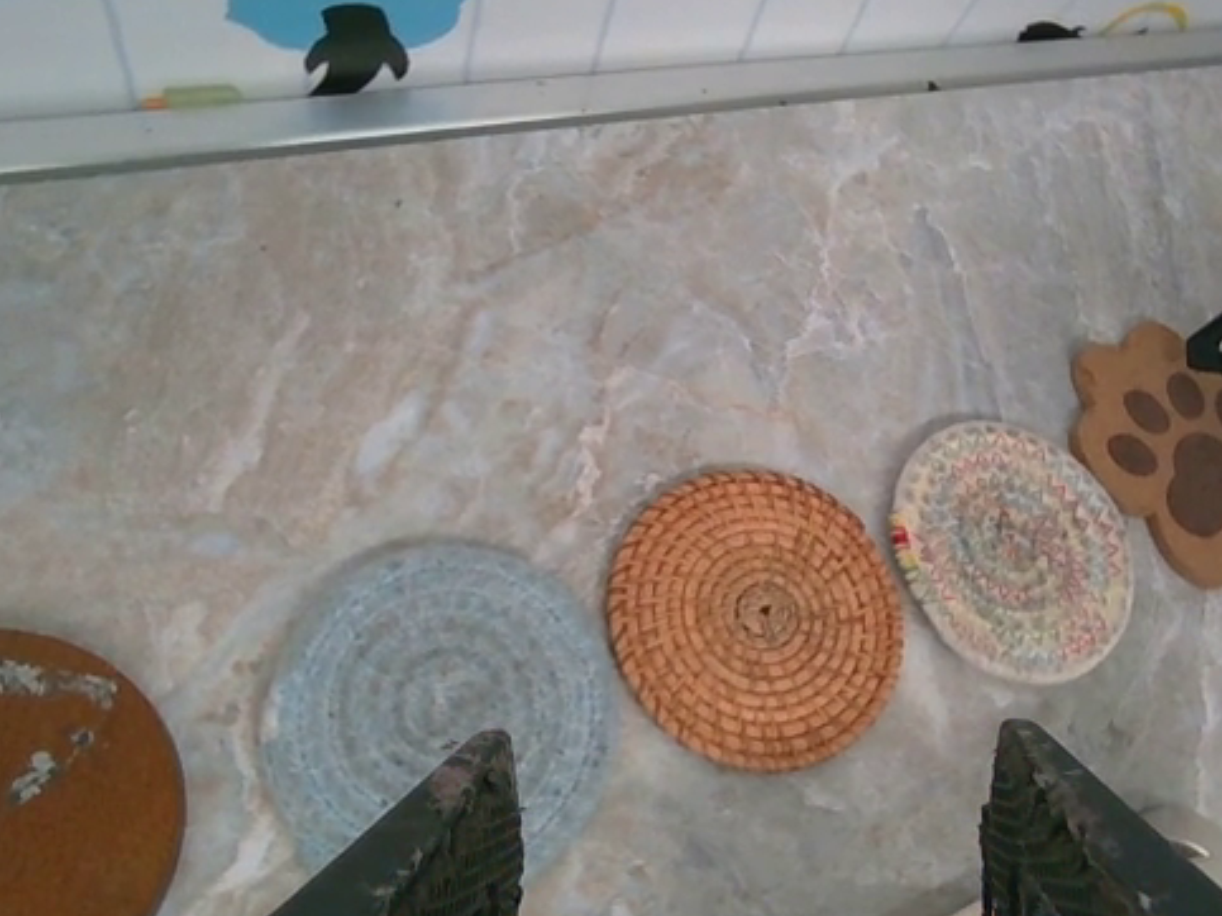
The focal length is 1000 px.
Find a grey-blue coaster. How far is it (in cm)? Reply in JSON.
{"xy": [431, 697], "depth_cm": 30.1}
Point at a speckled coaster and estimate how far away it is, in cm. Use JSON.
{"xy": [1010, 547], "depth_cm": 38.7}
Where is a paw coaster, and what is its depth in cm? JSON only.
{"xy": [1192, 454], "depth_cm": 43.7}
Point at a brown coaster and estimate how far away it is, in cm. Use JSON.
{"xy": [36, 800], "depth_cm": 25.6}
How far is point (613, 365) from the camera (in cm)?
37.7
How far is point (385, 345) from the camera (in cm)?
35.4
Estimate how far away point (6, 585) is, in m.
0.285
